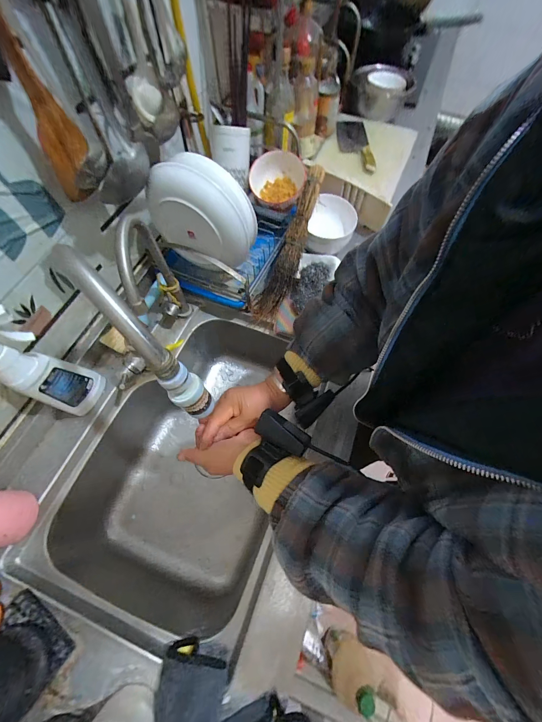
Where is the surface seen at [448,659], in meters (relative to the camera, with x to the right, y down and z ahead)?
(0.111, 0.186, 0.175)

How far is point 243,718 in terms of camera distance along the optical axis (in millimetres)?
371

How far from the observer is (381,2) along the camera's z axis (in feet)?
3.46

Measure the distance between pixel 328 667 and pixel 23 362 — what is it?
3.758 ft

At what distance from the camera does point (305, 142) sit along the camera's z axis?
0.80 meters

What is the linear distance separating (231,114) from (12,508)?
89.8 cm

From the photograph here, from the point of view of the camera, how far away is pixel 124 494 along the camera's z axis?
66.9cm

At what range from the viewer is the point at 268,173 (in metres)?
0.70

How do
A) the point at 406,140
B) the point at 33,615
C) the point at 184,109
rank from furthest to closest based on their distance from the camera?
the point at 406,140, the point at 184,109, the point at 33,615

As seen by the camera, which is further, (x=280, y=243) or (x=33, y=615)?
(x=280, y=243)

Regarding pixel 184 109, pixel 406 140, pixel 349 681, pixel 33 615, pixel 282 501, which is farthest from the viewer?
pixel 406 140

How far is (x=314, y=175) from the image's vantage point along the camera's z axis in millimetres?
617

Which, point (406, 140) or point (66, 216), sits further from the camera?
point (406, 140)

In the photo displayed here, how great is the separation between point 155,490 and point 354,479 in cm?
56.3

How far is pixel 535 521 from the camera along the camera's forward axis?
0.15 metres

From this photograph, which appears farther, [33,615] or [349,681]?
[349,681]

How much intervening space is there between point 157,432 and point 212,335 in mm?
292

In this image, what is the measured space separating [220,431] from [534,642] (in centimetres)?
33.7

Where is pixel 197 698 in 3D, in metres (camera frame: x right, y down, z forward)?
(-0.096, 0.442, 0.369)

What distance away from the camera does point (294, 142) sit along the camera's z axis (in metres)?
0.76

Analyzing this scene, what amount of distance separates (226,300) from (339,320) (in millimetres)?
325

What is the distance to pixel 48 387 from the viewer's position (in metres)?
0.45

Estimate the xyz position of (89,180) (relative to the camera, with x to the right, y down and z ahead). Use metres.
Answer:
(-0.260, -0.259, 0.404)
